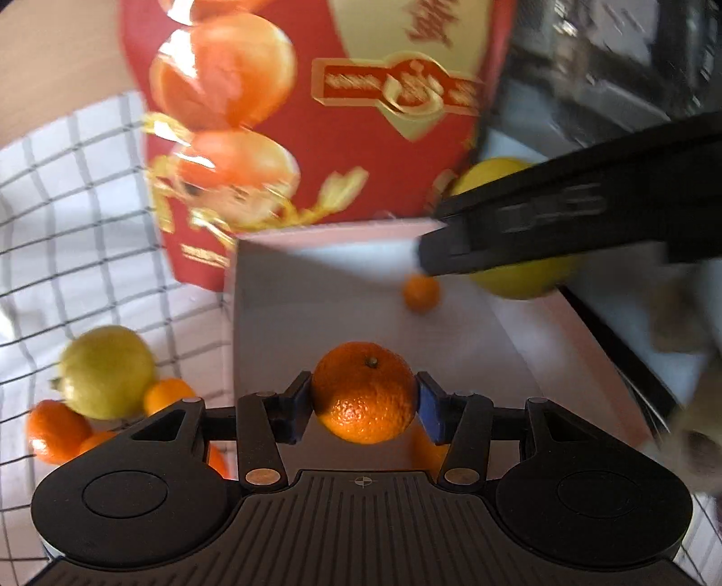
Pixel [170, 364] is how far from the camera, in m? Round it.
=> ~0.21 metres
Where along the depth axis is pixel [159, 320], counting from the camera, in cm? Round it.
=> ~23 centimetres
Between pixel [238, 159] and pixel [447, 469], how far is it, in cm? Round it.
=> ~19 centimetres
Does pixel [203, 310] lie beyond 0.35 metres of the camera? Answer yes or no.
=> no
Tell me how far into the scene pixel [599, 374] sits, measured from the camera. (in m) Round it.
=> ~0.16 metres
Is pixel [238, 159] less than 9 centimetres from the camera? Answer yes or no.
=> no
